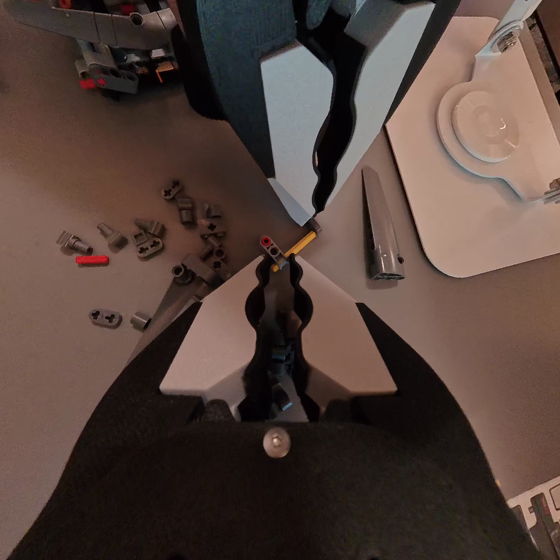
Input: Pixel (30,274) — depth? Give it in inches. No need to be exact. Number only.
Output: 5
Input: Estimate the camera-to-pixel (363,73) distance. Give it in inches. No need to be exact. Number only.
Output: 3
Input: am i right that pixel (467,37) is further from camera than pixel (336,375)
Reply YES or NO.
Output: YES
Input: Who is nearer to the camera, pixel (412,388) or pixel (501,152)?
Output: pixel (412,388)
